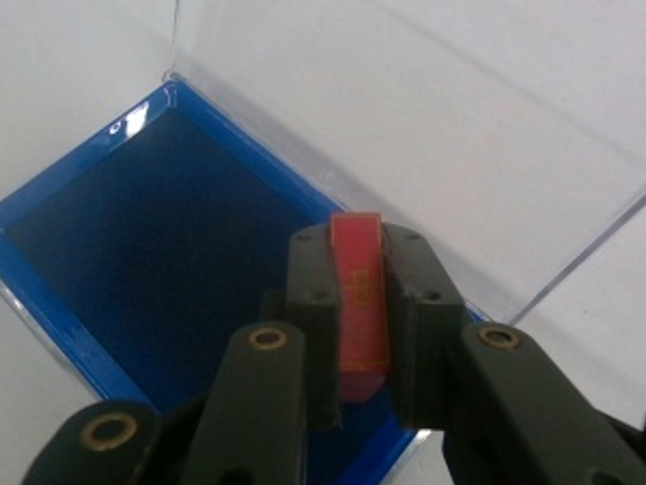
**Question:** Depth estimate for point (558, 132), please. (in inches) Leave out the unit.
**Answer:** 7.0

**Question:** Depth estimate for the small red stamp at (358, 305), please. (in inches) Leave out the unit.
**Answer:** 3.7

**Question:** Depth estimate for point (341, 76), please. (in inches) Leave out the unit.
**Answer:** 7.3

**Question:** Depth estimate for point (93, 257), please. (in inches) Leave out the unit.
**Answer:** 5.2

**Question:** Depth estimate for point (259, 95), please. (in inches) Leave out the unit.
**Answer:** 7.1

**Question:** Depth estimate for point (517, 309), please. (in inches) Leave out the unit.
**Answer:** 5.8

